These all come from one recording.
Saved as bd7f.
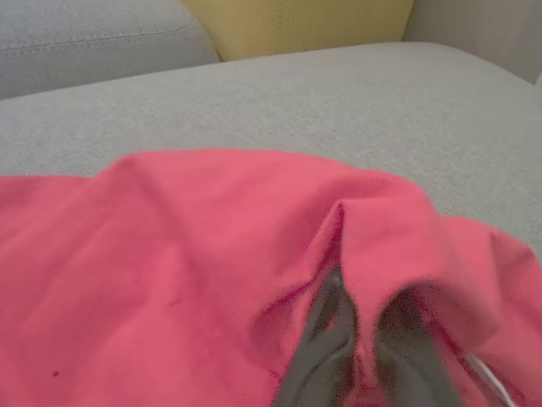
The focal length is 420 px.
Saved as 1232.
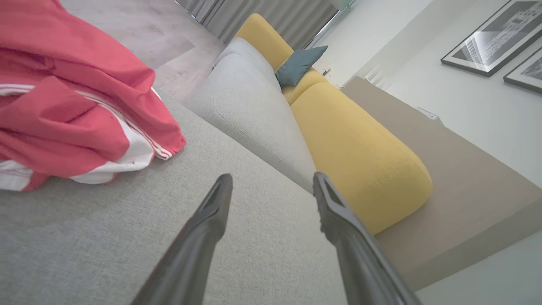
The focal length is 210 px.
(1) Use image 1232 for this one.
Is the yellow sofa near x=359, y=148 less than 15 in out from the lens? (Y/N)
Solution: N
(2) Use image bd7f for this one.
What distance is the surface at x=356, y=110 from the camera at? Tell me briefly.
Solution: Its depth is about 14.2 in.
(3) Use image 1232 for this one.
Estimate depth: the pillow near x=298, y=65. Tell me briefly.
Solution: It's about 71.8 in away.
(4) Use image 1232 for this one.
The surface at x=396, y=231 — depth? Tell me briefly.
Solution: The depth is 34.5 in.
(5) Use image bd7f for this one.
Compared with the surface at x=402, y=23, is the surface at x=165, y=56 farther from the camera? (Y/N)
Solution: N
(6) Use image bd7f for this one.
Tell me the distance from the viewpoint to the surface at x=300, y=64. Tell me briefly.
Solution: The depth is 16.9 in.
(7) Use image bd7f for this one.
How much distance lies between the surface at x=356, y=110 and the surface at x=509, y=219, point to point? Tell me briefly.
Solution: 6.3 in
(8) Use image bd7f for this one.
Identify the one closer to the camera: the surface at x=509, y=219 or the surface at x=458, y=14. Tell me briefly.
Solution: The surface at x=509, y=219 is in front.
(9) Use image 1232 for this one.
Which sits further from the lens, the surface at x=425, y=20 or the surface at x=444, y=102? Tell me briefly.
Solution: The surface at x=425, y=20, by depth.
